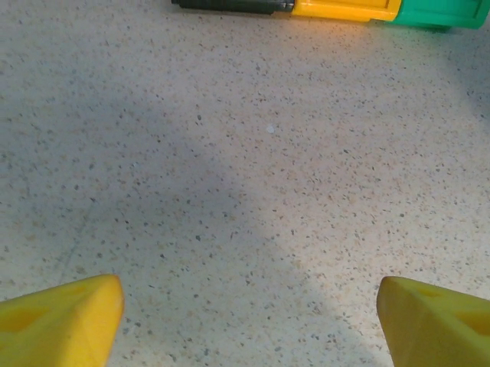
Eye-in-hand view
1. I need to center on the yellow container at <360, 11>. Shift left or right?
right
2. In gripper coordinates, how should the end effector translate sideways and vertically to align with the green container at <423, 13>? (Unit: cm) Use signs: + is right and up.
(19.1, 9.2)
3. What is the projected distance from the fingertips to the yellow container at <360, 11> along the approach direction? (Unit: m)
0.297
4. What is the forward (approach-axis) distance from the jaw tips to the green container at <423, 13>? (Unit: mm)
315
